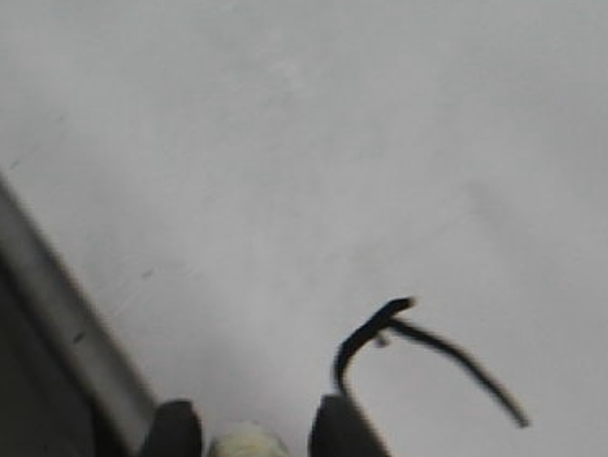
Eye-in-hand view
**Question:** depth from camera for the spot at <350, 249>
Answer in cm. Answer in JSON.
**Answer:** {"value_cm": 26.4}

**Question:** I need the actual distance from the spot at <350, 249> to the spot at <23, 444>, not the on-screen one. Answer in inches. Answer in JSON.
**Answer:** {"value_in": 39.4}

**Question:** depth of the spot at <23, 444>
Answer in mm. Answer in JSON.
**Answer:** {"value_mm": 1122}

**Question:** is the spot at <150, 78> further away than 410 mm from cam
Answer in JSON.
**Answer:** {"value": false}

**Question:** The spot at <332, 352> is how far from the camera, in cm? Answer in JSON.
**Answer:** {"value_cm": 26.1}

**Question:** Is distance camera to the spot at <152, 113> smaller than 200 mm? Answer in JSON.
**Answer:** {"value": false}

